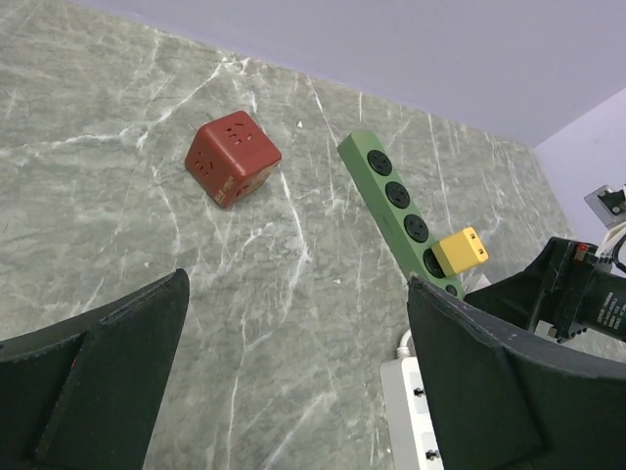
farther item, point (459, 399) vs point (133, 226) = point (133, 226)
viewer distance to the red cube socket near (234, 160) (inches) = 12.2
point (278, 207) or point (539, 110) in front = point (278, 207)
point (197, 141) camera depth (inches) = 12.6
camera range to point (515, 40) (inches) = 21.1
